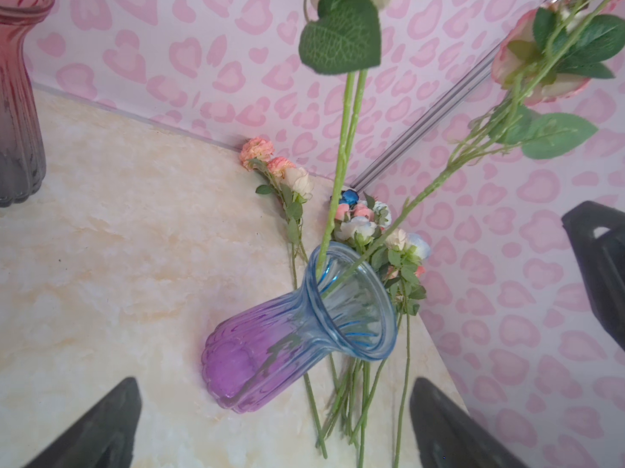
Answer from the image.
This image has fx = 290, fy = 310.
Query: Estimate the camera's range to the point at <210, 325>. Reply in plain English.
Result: The range from the camera to the point at <210, 325> is 0.380m.
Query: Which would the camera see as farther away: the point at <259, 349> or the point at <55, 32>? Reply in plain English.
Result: Between the point at <259, 349> and the point at <55, 32>, the one lying at greater depth is the point at <55, 32>.
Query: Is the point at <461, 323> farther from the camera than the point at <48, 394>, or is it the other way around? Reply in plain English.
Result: Of the point at <461, 323> and the point at <48, 394>, the camera is farther from the point at <461, 323>.
